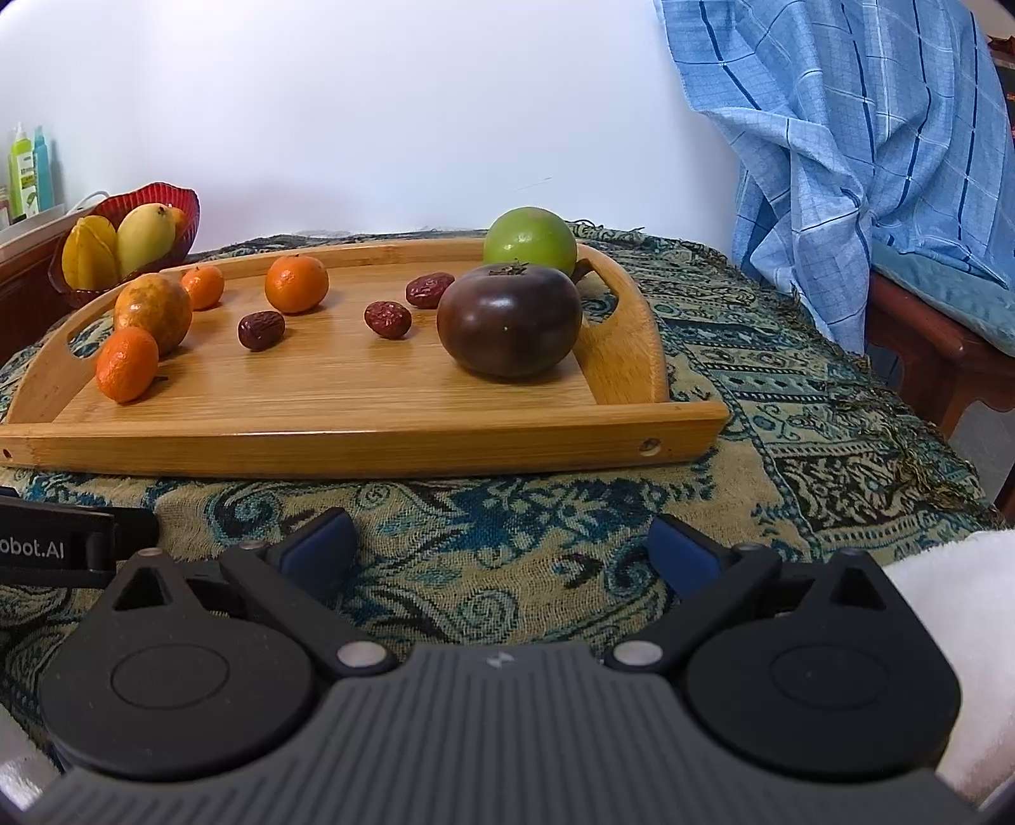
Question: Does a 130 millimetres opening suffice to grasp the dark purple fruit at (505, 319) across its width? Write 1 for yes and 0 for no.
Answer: 1

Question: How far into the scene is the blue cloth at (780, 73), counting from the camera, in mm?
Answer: I'd estimate 430 millimetres.

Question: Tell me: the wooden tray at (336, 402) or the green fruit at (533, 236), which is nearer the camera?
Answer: That would be the wooden tray.

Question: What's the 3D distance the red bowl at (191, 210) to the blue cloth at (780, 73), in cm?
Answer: My estimate is 77.4 centimetres.

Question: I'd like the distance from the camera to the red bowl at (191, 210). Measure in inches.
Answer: Looks like 17.7 inches.

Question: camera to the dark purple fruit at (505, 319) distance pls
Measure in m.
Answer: 0.190 metres, roughly.

